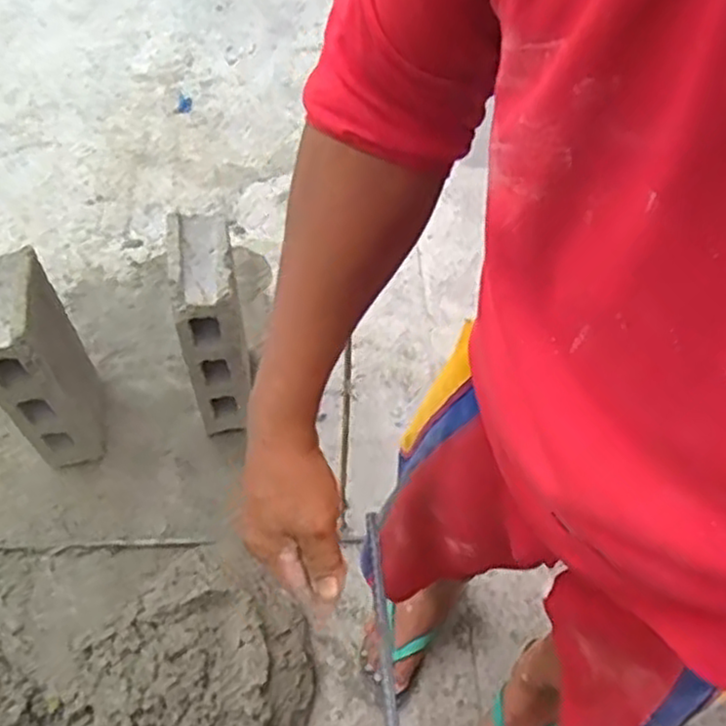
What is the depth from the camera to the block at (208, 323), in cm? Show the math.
Opposite edges: (191, 215), (227, 432)
Physical size parallel to the image plane ≈ 37.9 cm
Size in pixels = sqrt((227 - 191)^2 + (432 - 215)^2) = 220 px
Focal length ≈ 740 px
Distance from the camera = focal length * physical size / size in pixels = 740 * 37.9 / 220 = 127.5 cm
